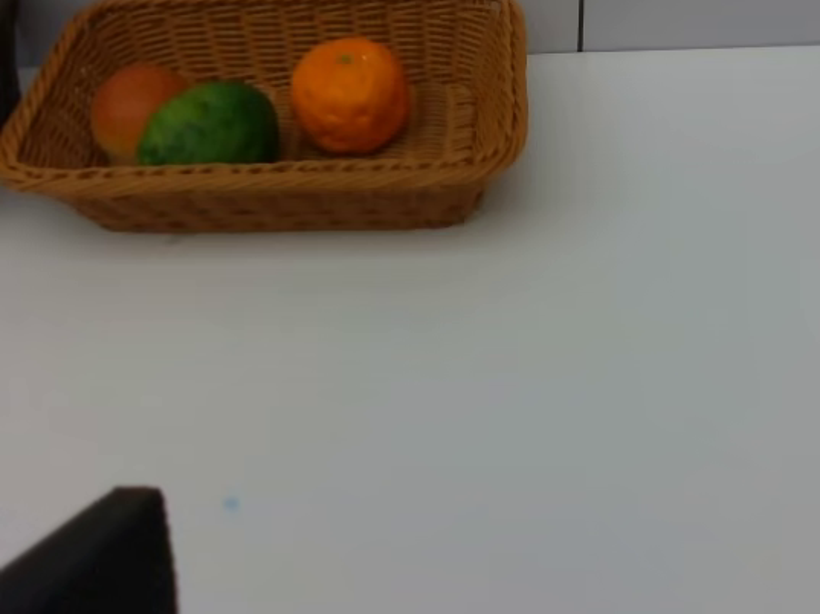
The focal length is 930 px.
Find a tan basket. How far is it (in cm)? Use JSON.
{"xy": [292, 193], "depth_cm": 50.8}
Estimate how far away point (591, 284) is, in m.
0.515
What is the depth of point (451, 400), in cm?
46.4
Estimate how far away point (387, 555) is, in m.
0.408
